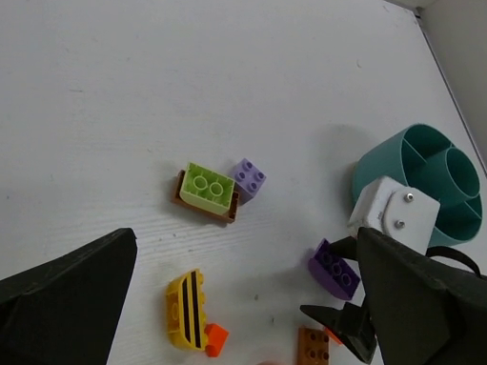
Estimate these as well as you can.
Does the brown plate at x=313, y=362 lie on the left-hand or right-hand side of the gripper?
Right.

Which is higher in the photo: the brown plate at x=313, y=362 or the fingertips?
The fingertips.

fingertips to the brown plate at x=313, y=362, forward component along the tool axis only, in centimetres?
About 1.7 cm.

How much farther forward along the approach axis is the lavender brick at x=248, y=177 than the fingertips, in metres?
About 0.171 m.

